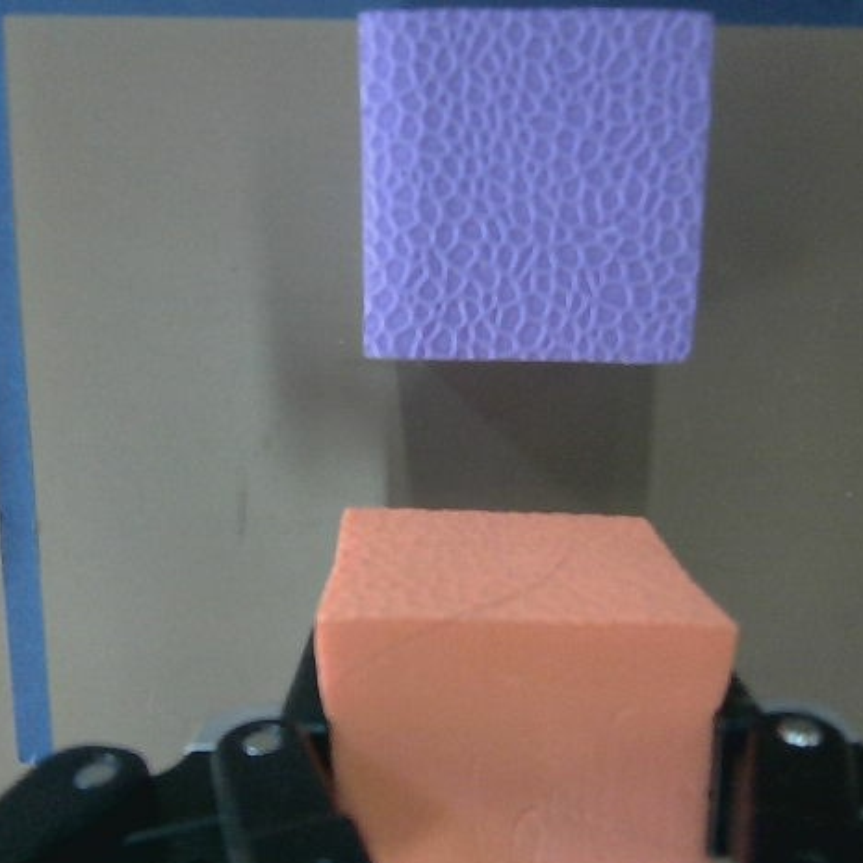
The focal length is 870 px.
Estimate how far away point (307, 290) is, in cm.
21.3
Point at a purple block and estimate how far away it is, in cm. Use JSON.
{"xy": [535, 186], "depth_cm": 14.5}
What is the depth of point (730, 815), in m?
0.085
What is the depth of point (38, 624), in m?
0.231
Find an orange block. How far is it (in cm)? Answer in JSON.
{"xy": [522, 689], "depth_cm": 12.2}
